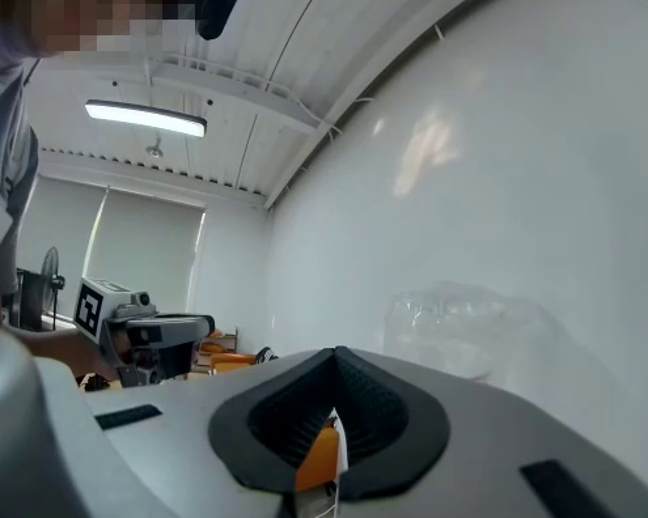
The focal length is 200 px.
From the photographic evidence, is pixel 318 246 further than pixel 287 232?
No

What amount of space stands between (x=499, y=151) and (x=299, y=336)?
64.62 inches

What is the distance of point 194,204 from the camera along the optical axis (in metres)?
2.600

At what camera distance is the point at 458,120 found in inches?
22.33

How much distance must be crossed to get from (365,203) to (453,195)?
511 millimetres

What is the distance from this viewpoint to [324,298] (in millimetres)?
1284

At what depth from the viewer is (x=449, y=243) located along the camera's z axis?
1.915 ft

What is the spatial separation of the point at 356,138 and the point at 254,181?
72.07 inches

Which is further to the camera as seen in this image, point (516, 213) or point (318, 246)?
point (318, 246)

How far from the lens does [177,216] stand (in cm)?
255.2

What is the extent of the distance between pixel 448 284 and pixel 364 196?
0.680 meters

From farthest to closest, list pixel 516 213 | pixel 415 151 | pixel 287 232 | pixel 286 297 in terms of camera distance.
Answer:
pixel 287 232, pixel 286 297, pixel 415 151, pixel 516 213

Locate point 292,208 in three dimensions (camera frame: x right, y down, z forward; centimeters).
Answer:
(-36.9, -58.6, 226.2)

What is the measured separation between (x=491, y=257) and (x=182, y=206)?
136.04 inches

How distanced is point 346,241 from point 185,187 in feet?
8.617

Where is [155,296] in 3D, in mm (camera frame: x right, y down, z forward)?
(-2319, 513, 2274)

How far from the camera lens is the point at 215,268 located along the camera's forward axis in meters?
2.582

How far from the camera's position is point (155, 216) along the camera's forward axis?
2.403 metres

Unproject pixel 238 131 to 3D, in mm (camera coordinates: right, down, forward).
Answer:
(-855, -1249, 1688)

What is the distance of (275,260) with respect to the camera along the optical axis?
2.517m

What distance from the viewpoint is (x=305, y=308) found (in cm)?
150.4

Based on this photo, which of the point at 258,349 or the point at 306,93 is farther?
the point at 258,349

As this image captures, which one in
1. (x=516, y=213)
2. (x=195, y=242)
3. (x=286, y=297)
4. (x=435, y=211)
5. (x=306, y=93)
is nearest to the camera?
(x=516, y=213)
